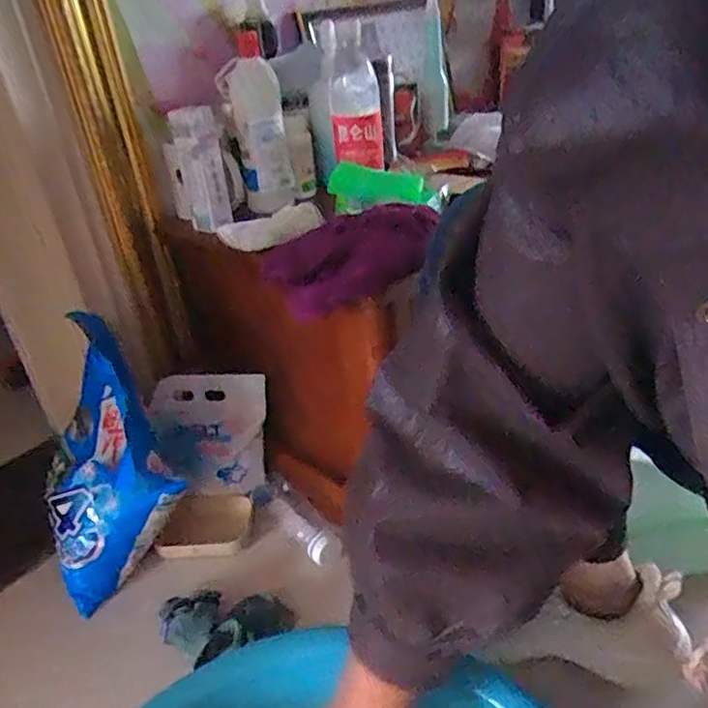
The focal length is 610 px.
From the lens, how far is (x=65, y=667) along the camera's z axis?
707 millimetres

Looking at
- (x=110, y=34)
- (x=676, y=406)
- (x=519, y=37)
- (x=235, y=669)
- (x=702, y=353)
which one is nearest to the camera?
(x=702, y=353)

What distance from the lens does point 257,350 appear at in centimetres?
77.9

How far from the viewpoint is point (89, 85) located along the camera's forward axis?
688 millimetres

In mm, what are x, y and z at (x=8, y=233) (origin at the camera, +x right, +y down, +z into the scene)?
(-490, -171, 858)

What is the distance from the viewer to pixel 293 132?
76.4 cm

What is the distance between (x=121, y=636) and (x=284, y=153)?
628 millimetres

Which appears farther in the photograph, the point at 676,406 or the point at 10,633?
the point at 10,633

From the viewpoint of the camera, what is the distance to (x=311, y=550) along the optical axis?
2.441 ft

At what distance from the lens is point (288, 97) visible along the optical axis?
0.792 metres

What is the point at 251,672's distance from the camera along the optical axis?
49.4 centimetres

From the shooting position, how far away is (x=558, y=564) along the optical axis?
35.8 centimetres

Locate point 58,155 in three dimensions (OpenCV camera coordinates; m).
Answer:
(-0.341, -0.229, 0.698)

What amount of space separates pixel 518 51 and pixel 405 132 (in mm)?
393

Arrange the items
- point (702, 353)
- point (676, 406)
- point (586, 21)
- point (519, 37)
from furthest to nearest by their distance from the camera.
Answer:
point (519, 37)
point (676, 406)
point (702, 353)
point (586, 21)

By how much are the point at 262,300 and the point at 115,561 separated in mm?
368

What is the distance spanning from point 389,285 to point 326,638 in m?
0.320

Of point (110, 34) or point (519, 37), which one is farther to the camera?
point (519, 37)

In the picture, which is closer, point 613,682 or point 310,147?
point 613,682

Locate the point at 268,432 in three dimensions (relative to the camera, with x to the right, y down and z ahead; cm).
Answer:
(-11.9, 11.0, 84.1)

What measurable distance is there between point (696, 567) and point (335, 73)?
72.6cm

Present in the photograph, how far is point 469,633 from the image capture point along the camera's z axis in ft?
1.199

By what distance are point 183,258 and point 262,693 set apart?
455 millimetres
